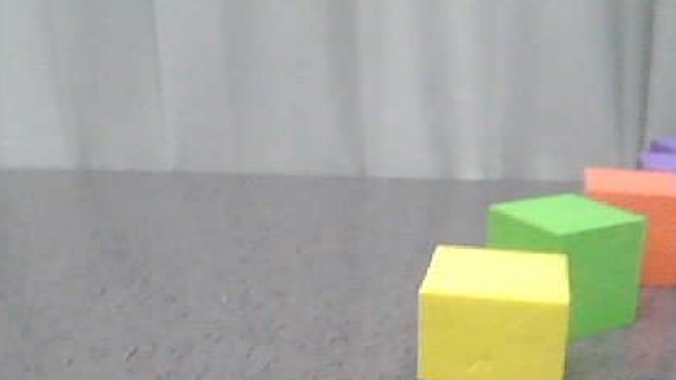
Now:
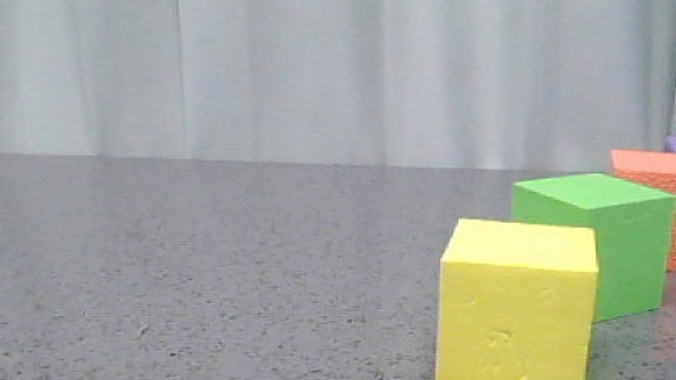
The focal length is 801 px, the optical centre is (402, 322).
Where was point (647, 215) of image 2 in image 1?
[620, 236]
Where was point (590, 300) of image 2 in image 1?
[562, 328]
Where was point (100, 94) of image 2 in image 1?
[81, 107]
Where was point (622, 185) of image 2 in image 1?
[594, 209]
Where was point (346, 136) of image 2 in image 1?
[326, 148]
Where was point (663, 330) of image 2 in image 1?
[637, 346]
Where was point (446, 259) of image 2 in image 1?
[423, 290]
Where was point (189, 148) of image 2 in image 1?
[170, 160]
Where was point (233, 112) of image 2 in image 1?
[214, 125]
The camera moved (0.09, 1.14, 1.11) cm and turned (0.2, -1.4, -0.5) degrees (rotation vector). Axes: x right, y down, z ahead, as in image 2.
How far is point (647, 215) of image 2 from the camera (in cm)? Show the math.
Match in image 1: (620, 236)
Lens distortion: small
With the camera's turn undone = (620, 236) rotated by (-0.2, 1.4, 0.5) degrees = (642, 240)
Parallax in y = 240 - 215 = 25 px
Pixels from centre = 240 - 322 = -82 px
Depth = (focal length * move down - pixels from centre * move ahead) / parallax = (801 * 1.14 - (-82) * 1.11) / 25 = (913.14 - (-91.02)) / 25 = 1004.16 / 25 = 40.2 cm
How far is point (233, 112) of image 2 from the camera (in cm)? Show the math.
Match in image 1: (214, 125)
Lens distortion: small
With the camera's turn undone = (214, 125) rotated by (-0.2, 1.4, 0.5) degrees = (236, 127)
Parallax in y = 127 - 112 = 15 px
Pixels from centre = 127 - 322 = -195 px
Depth = (focal length * move down - pixels from centre * move ahead) / parallax = (801 * 1.14 - (-195) * 1.11) / 15 = (913.14 - (-216.45)) / 15 = 1129.59 / 15 = 75.3 cm
